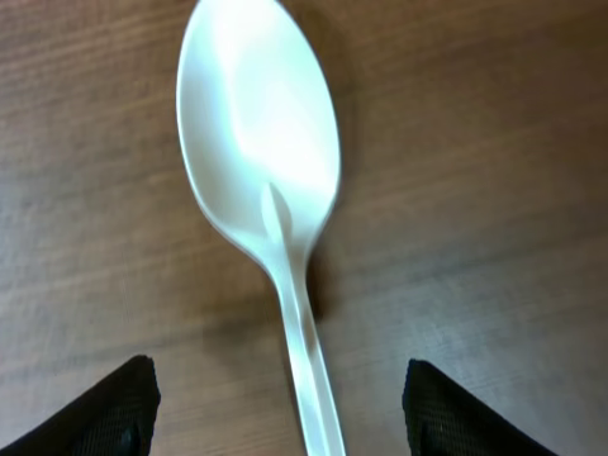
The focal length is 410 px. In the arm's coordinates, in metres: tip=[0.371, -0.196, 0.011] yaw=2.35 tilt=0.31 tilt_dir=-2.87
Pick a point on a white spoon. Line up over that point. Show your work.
White spoon: at (256, 126)
Spot straight below the gripper: (267, 335)
Offset right in the picture ≈ -0.004 m
Offset up in the picture ≈ 0.057 m
Picture right, in the arm's axes = (cos(yaw), sin(yaw)) = (cos(2.35), sin(2.35)) = (-0.703, 0.711)
Picture up, in the arm's axes = (-sin(yaw), cos(yaw)) = (-0.711, -0.703)
Move = offset right * picture right + offset up * picture up = -0.004 * (-0.703, 0.711) + 0.057 * (-0.711, -0.703) = (-0.038, -0.043) m
Target = tip + move = (0.371, -0.196) + (-0.038, -0.043) = (0.333, -0.239) m
Distance to move = sqrt((-0.038)^2 + (-0.043)^2) = 0.057 m
Lined up before the move (within 0.02 m)? 0.057 >= 0.02, so no
